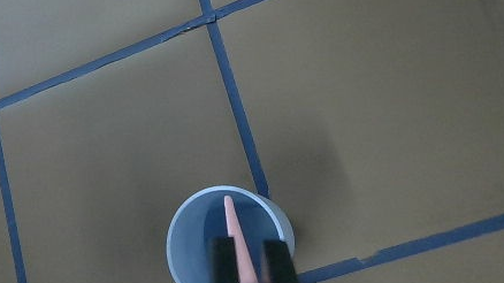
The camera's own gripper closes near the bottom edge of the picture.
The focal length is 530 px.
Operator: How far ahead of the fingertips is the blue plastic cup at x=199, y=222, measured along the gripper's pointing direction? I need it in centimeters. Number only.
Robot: 22.2
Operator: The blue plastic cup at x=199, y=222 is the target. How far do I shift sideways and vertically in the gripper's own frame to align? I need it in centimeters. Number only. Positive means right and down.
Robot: -1.9, 6.6
